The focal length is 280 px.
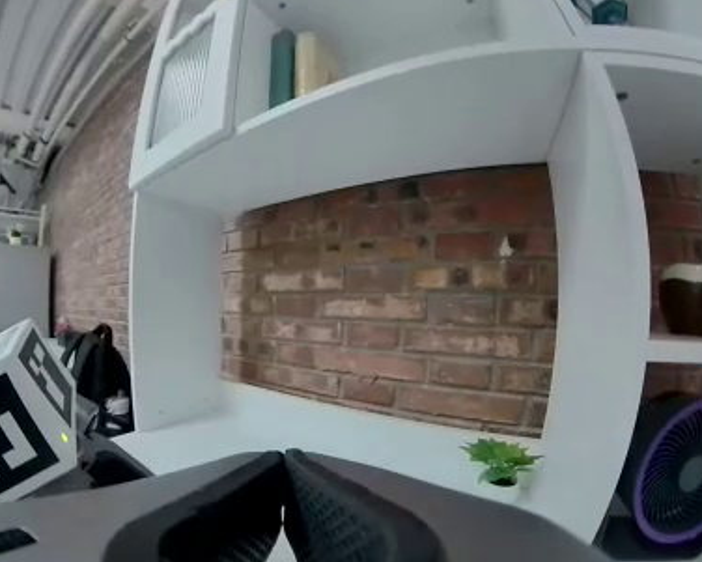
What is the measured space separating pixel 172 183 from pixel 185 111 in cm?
14.7

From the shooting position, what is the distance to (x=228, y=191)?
547 mm

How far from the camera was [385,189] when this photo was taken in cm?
61.6

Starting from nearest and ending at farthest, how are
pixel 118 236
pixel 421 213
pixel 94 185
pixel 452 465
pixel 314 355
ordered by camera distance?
pixel 452 465, pixel 421 213, pixel 314 355, pixel 118 236, pixel 94 185

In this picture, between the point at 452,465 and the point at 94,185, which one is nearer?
the point at 452,465

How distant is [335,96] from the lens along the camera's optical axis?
30.2 centimetres

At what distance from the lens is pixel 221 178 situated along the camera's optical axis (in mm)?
483

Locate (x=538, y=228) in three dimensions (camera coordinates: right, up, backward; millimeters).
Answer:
(349, 99, -502)

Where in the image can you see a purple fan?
(689, 499)

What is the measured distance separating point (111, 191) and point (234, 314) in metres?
1.26

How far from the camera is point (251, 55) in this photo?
15.44 inches

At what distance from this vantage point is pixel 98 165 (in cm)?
134.4

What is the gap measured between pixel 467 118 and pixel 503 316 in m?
0.34

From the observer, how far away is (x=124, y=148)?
3.872 ft

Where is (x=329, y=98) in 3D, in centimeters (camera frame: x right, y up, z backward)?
(-1.6, 21.2, -30.3)

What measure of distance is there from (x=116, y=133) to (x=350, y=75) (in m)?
1.62

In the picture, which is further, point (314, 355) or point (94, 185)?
point (94, 185)

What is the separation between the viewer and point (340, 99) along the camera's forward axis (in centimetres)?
30.8
